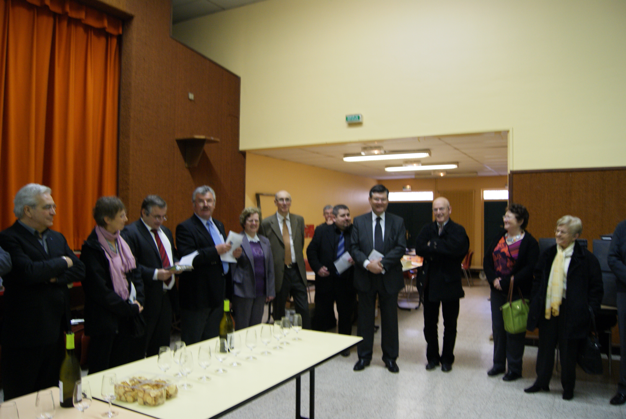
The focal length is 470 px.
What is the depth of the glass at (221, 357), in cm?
231.1
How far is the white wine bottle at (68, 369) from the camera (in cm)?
188.2
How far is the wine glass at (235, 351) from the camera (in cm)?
242.8
